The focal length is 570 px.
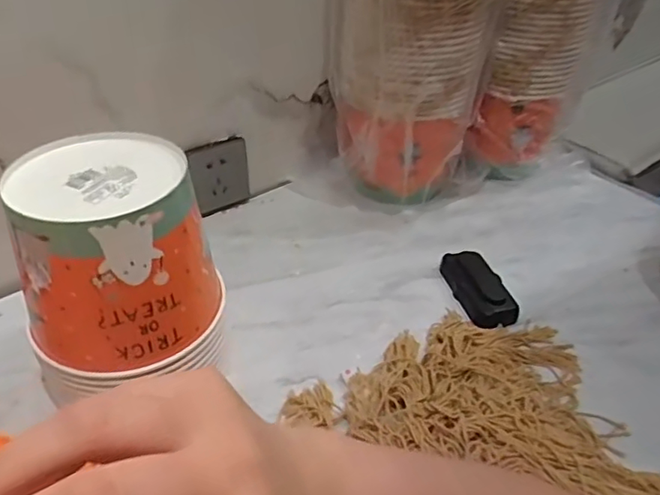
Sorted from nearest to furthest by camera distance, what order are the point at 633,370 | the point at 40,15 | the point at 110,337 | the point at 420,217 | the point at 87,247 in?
the point at 87,247
the point at 110,337
the point at 40,15
the point at 633,370
the point at 420,217

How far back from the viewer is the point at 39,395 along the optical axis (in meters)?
0.511

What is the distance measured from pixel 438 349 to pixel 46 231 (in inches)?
14.10

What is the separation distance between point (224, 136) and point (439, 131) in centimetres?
25.8

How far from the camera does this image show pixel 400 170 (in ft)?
2.325

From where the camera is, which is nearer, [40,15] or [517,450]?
[517,450]

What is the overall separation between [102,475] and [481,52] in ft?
1.993

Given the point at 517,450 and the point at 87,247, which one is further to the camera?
the point at 517,450

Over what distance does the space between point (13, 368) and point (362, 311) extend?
343 mm

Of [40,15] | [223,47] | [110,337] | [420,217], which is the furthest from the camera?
[420,217]

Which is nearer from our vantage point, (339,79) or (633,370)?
(633,370)

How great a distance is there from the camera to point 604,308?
58.9 cm

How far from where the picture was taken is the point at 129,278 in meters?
0.404

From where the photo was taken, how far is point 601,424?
0.500 meters

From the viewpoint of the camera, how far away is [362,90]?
66.1cm

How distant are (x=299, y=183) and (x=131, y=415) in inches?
25.35

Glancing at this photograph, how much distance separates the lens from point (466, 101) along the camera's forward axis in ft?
2.147

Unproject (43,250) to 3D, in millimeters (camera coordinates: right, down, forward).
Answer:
(-195, 2, 390)

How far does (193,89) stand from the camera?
2.121 ft

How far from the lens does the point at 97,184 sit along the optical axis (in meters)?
0.429

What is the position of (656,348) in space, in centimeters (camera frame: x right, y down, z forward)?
(31.2, 9.6, 54.9)

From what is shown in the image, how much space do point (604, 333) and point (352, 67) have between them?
397 mm

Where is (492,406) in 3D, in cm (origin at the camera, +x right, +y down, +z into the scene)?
(13.0, 12.8, 46.0)
